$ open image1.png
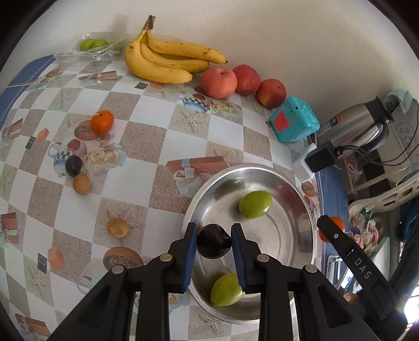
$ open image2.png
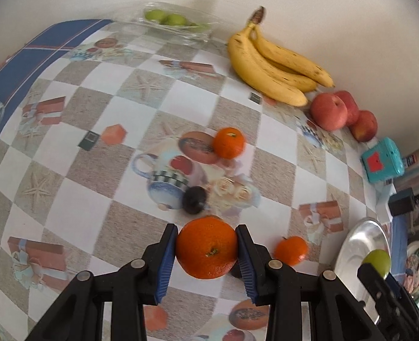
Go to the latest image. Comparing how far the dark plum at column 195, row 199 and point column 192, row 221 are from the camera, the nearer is point column 192, row 221.
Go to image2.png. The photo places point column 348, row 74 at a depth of 11.6 inches.
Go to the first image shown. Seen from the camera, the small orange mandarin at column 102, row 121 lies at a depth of 6.7 inches.
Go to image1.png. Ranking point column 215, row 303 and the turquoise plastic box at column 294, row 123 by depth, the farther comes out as the turquoise plastic box at column 294, row 123.
